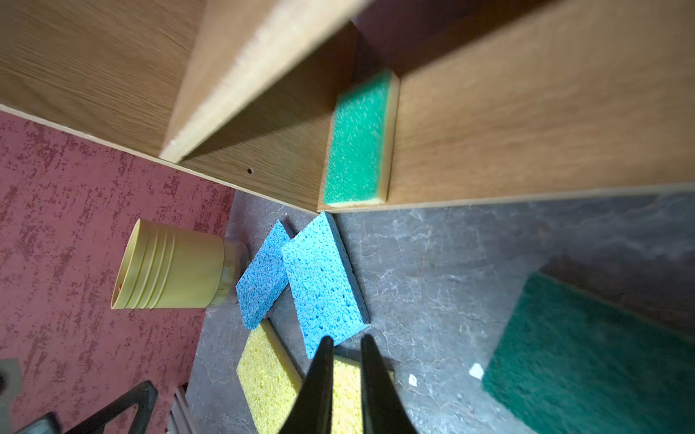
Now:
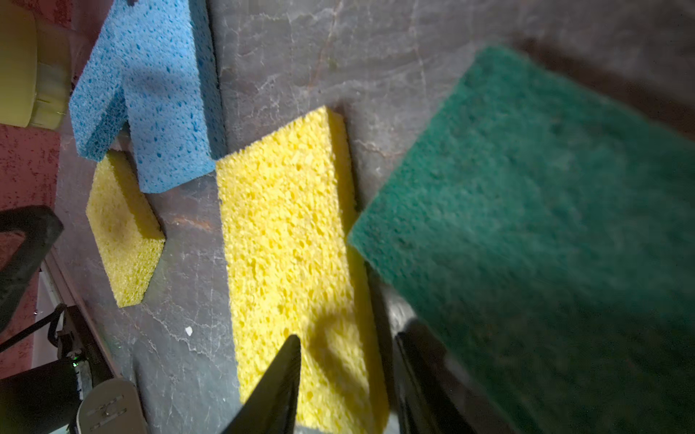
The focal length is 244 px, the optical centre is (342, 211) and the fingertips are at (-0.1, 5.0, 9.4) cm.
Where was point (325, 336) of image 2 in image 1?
out of view
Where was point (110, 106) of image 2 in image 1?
[270, 293]
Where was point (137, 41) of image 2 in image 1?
[298, 256]
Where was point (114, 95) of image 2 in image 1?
[274, 286]
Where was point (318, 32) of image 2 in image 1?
[418, 246]
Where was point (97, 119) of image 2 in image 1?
[261, 301]
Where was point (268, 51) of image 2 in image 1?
[384, 254]
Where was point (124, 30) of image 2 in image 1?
[289, 252]
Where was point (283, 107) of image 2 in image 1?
[401, 290]
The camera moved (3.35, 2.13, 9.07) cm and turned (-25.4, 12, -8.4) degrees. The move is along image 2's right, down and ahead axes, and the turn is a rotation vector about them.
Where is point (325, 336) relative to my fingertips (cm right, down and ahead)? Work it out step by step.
Match in image 1: out of view, so can't triangulate
Depth ~ 9.7 cm
Right of the camera ~ -0.7 cm
Down from the camera ~ 4.7 cm
Offset = (right, down, depth) - fingertips = (-0.7, 4.7, 9.7) - (-0.1, 5.0, 9.4) = (-0.6, -0.3, 0.3) cm
Would the fingertips close on that exact spot? yes
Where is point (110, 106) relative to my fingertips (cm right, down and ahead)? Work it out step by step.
Match in image 1: (270, 293)
Lens distortion: small
Corrected for the turn = (270, 293) rotated by (25.4, -12, 8.4) degrees = (209, 168)
Disparity in x = 209 - 110 = 99 px
Pixels from centre = 209 - 342 = -133 px
Depth = (focal length * move right - pixels from centre * move ahead) / disparity = (244 * 3.35 - (-133) * 9.07) / 99 = (817.4 - (-1206.31)) / 99 = 2023.71 / 99 = 20.4 cm
Right of the camera ~ -19.4 cm
Down from the camera ~ -8.3 cm
Offset = (right, down, depth) - fingertips = (-19.4, -8.3, 20.4) - (-0.1, 5.0, 9.4) = (-19.3, -13.3, 11.0) cm
Would the fingertips close on that exact spot? no
